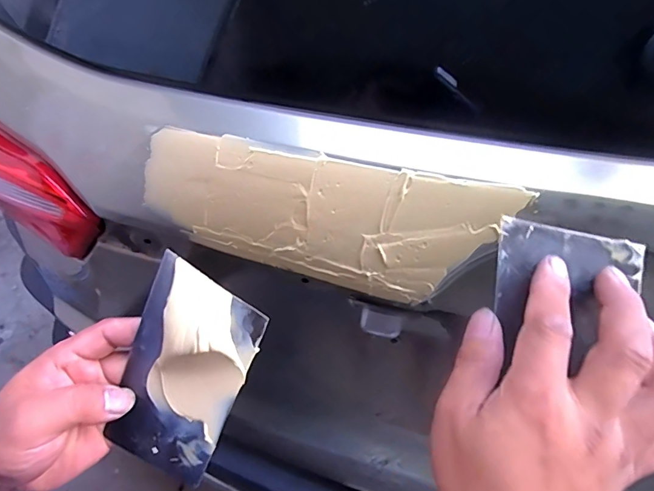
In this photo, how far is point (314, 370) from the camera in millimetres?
489

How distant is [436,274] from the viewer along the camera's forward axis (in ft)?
1.000

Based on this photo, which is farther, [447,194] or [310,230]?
[310,230]

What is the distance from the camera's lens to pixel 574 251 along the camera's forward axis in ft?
0.820

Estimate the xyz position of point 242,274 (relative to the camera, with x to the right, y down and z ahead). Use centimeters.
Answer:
(-8.9, 3.0, 44.2)

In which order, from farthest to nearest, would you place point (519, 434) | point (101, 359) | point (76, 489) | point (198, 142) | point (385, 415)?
point (76, 489), point (385, 415), point (198, 142), point (101, 359), point (519, 434)

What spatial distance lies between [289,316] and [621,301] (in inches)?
12.02

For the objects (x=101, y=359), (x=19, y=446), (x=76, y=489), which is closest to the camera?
(x=19, y=446)

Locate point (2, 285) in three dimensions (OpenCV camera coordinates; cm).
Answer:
(-137.3, 17.0, 171.1)

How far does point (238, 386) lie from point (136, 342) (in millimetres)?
72

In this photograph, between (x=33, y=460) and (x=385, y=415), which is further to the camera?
(x=385, y=415)

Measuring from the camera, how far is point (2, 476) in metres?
0.232

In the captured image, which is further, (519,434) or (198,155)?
(198,155)

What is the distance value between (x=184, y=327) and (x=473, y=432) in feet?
0.532

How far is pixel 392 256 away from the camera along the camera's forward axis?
0.303 m

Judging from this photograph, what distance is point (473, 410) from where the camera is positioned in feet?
0.722

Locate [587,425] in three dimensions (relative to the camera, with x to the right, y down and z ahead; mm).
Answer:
(116, 80, 203)

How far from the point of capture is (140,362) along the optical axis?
0.869ft

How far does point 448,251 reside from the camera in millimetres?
295

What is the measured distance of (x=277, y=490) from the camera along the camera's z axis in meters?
0.661

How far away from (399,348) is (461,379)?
205 mm

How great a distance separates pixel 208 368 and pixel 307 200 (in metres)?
0.129

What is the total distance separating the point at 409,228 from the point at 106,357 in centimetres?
21.7
